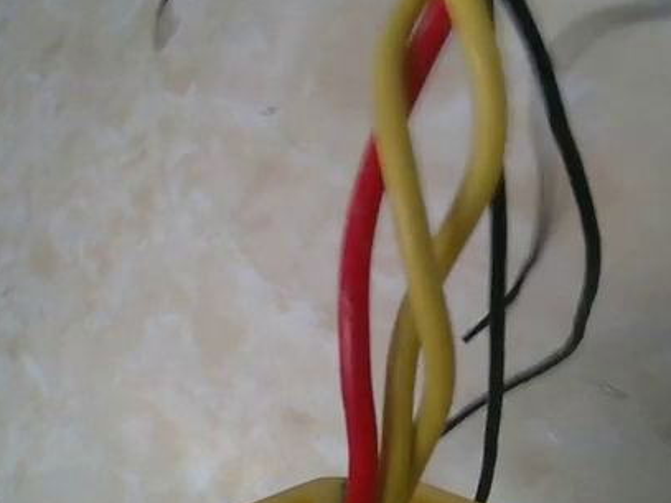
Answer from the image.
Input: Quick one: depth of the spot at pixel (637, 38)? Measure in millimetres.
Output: 145 mm.
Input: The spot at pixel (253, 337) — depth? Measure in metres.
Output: 0.195 m.
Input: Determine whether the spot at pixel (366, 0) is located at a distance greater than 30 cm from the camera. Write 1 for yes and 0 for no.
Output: 0
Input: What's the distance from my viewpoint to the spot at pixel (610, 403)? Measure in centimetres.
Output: 13.0 cm.
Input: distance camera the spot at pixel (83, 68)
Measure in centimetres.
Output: 29.8 cm.
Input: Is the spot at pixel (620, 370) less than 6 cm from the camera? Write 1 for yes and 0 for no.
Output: 0
